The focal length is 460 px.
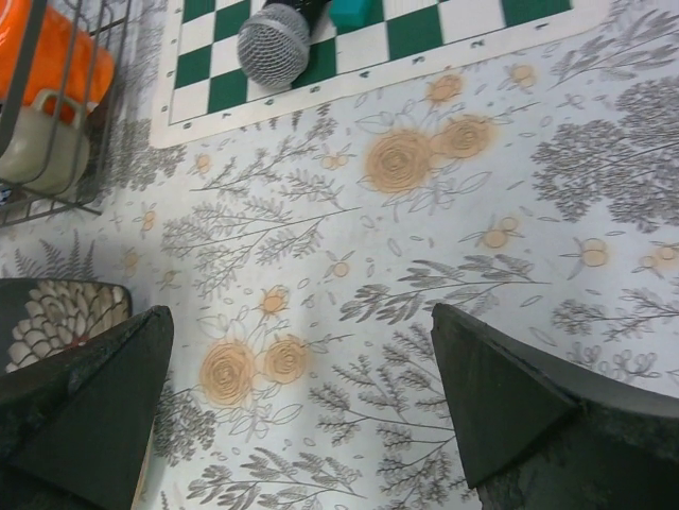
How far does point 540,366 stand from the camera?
0.313 feet

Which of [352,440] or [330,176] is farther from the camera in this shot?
[330,176]

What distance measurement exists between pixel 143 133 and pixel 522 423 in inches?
15.12

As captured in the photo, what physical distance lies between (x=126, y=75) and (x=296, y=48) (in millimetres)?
205

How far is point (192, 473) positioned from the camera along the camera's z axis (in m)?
0.27

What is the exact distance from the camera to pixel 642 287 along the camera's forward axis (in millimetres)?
229

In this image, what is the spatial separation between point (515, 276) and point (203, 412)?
202 millimetres

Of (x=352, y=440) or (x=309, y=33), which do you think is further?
(x=309, y=33)

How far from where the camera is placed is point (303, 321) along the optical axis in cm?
28.0

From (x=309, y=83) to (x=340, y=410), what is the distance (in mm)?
229

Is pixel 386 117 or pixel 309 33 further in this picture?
pixel 309 33

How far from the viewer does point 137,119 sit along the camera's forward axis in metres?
0.39

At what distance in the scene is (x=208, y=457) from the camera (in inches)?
10.74

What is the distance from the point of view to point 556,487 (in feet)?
0.26

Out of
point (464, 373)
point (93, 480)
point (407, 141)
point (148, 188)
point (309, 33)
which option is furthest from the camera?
point (148, 188)

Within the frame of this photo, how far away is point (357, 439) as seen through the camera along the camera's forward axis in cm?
24.9

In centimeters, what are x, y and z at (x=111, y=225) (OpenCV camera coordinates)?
(-18.7, -2.4, 36.3)

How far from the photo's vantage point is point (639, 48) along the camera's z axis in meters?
0.27

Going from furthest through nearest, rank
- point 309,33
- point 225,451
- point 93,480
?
point 309,33, point 225,451, point 93,480

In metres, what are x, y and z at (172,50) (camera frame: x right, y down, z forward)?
(-0.152, -0.185, 0.405)

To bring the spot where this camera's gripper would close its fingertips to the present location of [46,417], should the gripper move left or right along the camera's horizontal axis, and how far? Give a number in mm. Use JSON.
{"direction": "left", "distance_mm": 37}

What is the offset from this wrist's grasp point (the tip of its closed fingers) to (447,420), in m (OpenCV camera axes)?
(0.067, 0.064, 0.089)

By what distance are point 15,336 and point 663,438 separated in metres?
0.39

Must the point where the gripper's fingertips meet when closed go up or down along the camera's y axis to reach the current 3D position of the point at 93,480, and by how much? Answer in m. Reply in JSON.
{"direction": "down", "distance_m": 0.027}

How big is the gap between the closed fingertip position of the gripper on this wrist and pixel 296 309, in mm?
138

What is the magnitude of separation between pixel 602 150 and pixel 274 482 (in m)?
0.26

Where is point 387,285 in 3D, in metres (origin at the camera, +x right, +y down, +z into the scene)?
(0.027, 0.018, 0.270)
